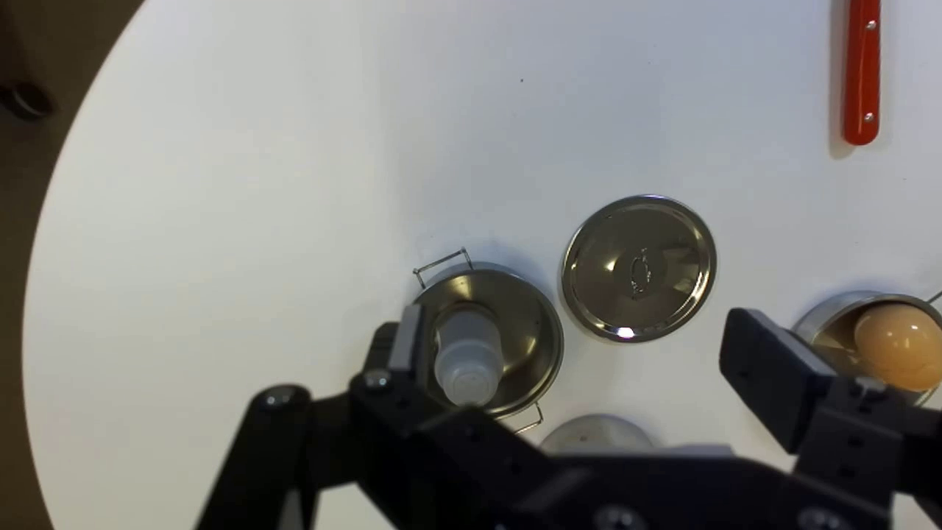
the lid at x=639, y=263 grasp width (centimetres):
10
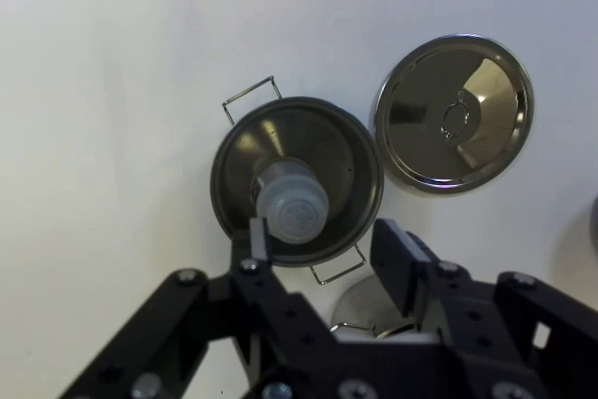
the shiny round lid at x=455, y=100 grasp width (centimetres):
10
